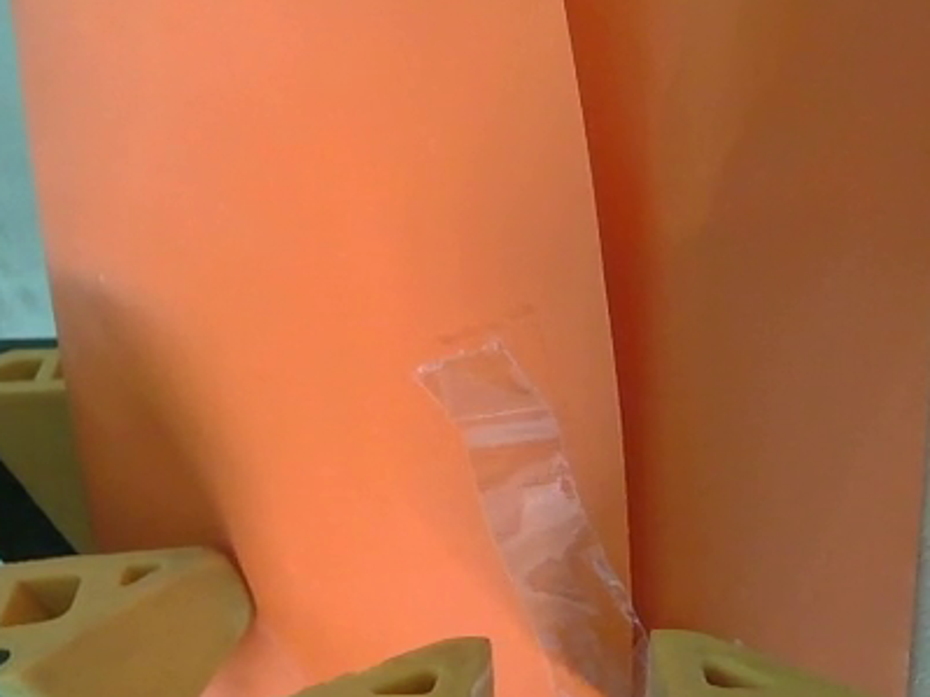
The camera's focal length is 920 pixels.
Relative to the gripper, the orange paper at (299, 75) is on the left.
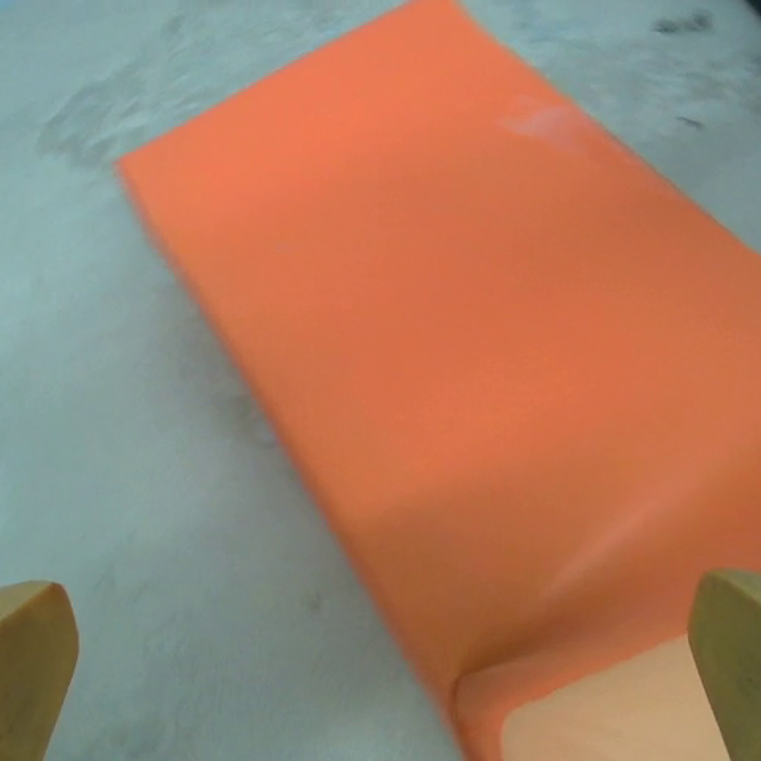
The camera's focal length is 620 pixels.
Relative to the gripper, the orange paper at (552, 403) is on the right.
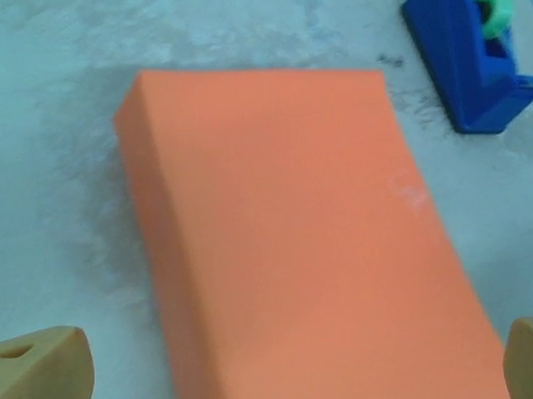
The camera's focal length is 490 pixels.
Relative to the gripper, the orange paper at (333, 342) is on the right.
